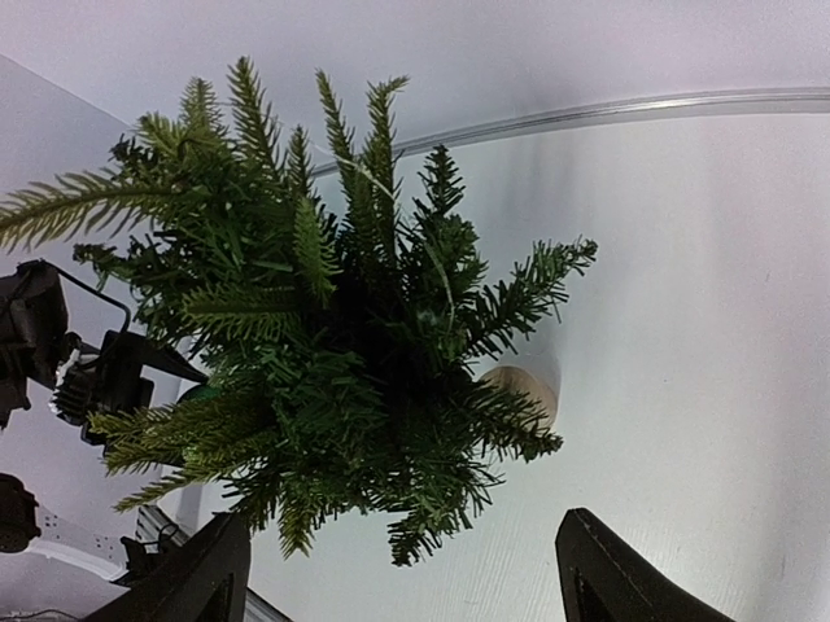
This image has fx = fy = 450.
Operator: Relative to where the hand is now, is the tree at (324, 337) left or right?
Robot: Should be left.
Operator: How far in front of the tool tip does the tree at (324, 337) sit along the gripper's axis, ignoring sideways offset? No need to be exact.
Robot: Roughly 10 centimeters ahead of the tips.
